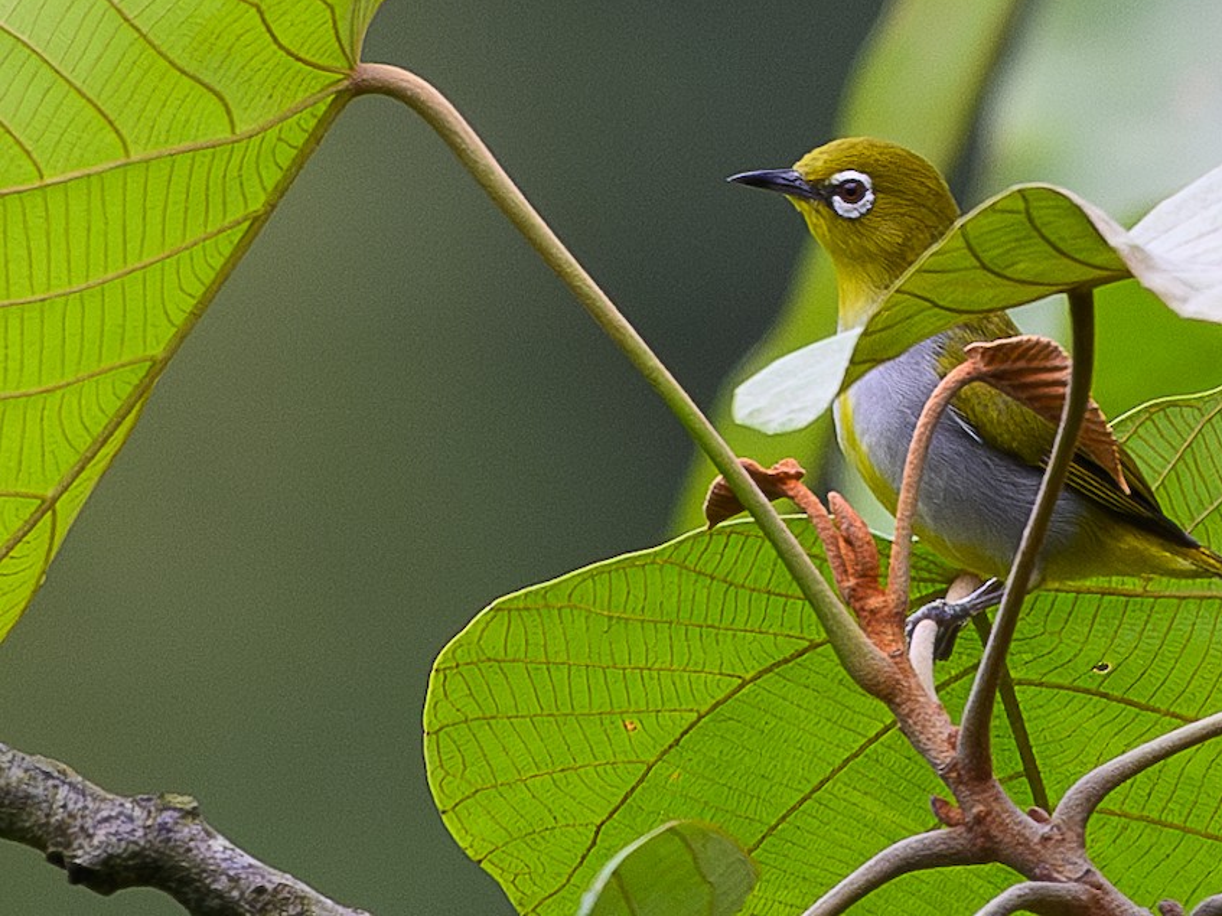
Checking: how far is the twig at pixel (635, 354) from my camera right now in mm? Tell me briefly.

Depth: 457 millimetres.

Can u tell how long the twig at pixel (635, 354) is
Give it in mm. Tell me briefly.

Best guess, 118 millimetres.

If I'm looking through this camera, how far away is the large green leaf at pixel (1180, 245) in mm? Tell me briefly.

418 millimetres or so.

